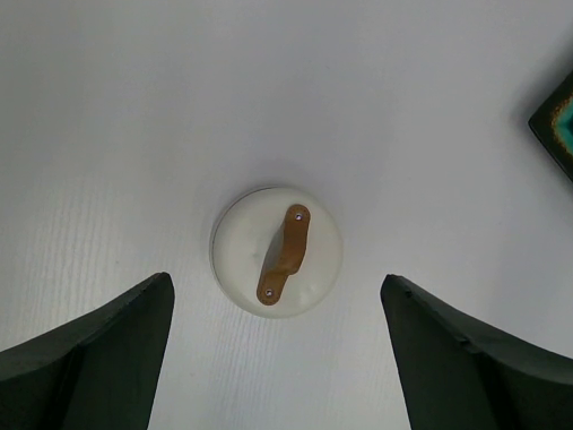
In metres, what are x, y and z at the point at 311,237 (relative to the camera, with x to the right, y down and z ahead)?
(0.020, 0.018, 0.358)

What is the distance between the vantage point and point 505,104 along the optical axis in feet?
1.37

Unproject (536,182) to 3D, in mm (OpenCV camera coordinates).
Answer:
(246, -32, 431)

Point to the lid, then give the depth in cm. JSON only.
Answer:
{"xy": [317, 250], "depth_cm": 36.2}

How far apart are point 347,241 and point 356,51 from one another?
0.16 metres

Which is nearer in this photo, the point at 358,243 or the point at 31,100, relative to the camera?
the point at 31,100

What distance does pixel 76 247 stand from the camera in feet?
1.08

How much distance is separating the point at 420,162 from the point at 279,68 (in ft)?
0.49

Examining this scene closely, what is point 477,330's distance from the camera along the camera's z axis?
95 millimetres

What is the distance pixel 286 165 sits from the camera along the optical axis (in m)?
0.37

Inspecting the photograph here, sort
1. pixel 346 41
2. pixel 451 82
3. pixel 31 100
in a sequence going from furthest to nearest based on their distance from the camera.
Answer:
pixel 451 82, pixel 346 41, pixel 31 100

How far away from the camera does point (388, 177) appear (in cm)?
39.1

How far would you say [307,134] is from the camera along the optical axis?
0.37 m

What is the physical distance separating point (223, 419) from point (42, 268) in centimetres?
18.8

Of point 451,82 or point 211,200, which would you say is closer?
point 211,200

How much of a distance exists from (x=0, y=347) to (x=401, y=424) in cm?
34.6

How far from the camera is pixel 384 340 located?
398mm

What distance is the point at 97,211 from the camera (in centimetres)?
33.3
